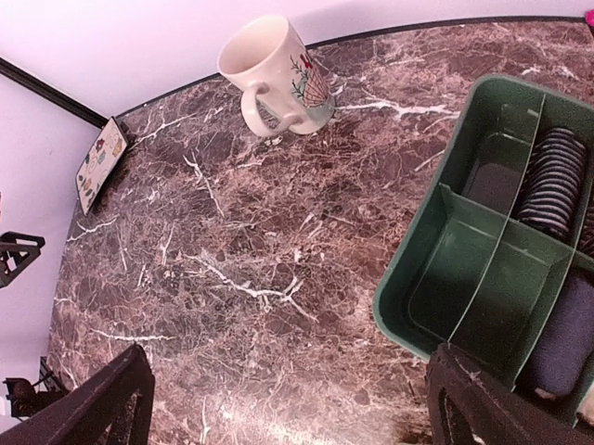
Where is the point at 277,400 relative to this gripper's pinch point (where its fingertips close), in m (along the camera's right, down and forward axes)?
(-0.013, 0.145, 0.220)

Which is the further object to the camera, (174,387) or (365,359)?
(174,387)

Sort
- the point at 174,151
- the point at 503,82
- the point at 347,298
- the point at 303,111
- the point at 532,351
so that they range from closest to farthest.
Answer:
the point at 532,351, the point at 503,82, the point at 347,298, the point at 303,111, the point at 174,151

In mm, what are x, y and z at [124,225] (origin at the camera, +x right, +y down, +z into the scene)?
(-318, 6, 562)

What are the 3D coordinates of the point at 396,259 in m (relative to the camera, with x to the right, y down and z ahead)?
(0.077, 0.026, 0.217)

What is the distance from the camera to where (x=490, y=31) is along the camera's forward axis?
0.305m

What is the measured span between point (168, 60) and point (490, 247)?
635mm

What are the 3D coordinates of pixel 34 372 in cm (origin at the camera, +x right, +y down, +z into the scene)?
(-72.7, 42.9, 63.8)

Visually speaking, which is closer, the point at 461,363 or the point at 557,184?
the point at 461,363

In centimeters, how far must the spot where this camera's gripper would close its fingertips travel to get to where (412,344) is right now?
13.5

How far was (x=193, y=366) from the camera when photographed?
1.255 feet

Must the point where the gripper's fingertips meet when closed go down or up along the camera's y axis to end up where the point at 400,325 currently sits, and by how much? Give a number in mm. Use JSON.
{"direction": "down", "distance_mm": 34}

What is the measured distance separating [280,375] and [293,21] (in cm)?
49.6

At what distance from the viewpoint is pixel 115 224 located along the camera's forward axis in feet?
1.915

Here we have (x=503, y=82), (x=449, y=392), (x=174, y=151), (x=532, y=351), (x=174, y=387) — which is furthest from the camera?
(x=174, y=151)

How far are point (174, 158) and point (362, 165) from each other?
13.58 inches

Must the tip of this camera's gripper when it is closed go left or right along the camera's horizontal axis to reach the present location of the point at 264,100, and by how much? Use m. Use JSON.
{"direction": "left", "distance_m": 0.026}

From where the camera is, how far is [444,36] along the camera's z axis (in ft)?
1.110

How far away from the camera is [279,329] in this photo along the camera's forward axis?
33.9 centimetres

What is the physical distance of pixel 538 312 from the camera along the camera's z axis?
0.191 metres

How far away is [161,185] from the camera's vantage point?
1.748ft

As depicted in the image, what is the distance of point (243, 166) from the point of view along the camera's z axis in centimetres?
44.1

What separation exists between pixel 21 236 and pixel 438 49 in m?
0.722

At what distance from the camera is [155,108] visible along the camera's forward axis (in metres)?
0.644

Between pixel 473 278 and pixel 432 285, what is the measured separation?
1.58 inches

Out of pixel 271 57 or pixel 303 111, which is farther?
pixel 303 111

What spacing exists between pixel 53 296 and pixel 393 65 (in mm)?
967
